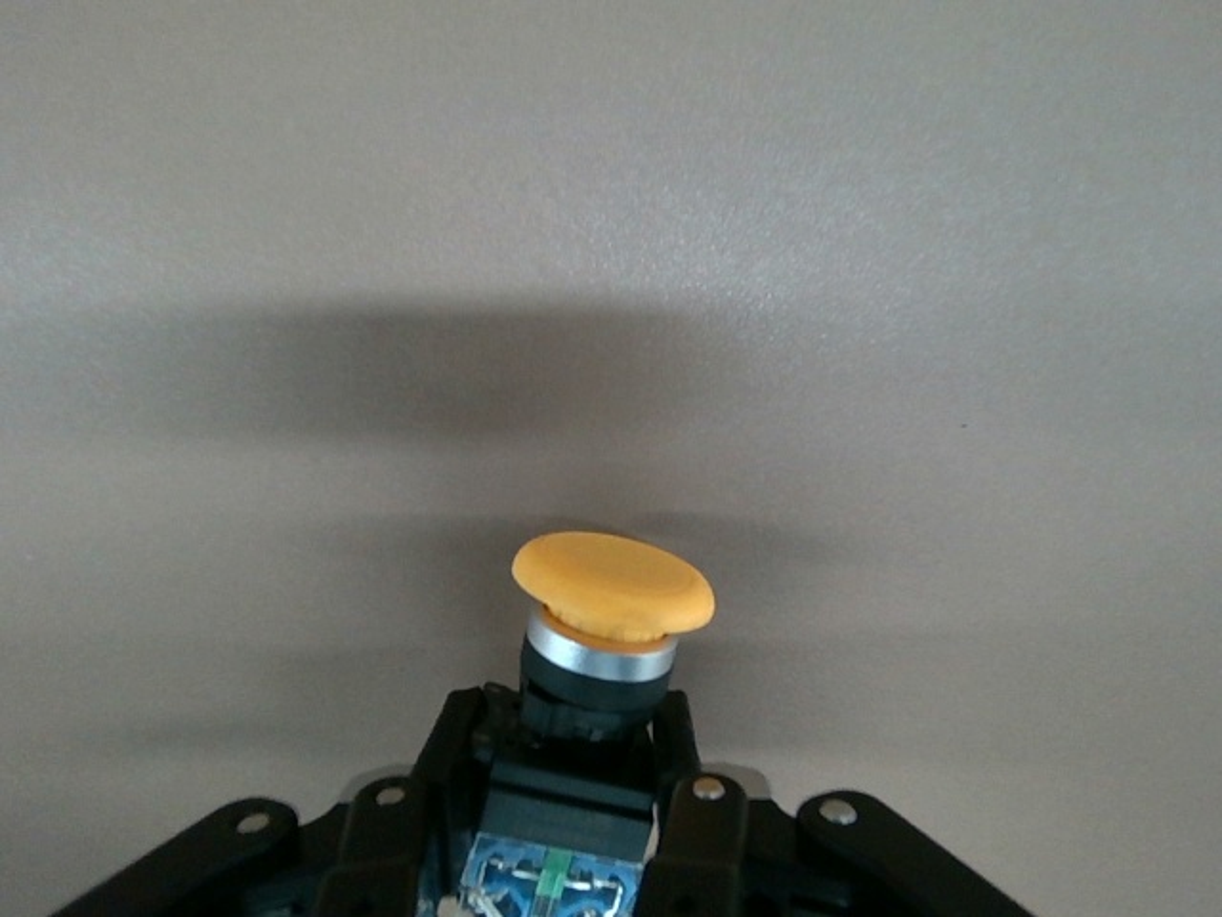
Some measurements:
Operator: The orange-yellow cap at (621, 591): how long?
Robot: 4.0 centimetres
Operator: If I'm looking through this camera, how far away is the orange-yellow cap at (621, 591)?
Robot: 14.1 centimetres
